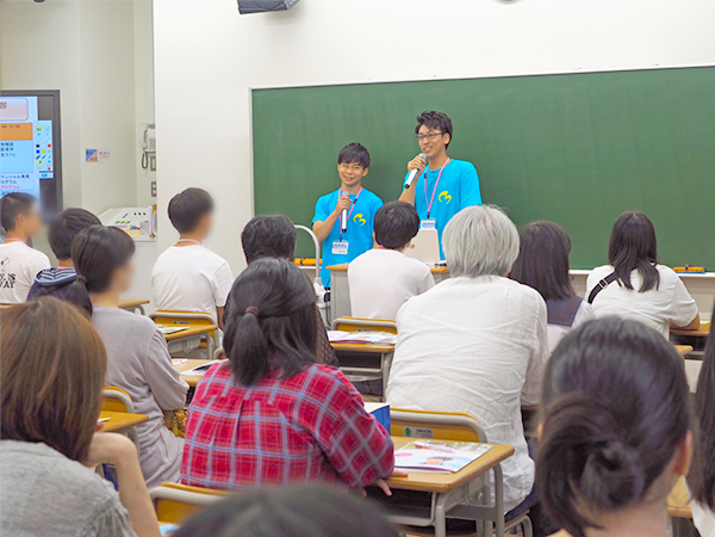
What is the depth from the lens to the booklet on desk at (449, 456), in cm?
206.2
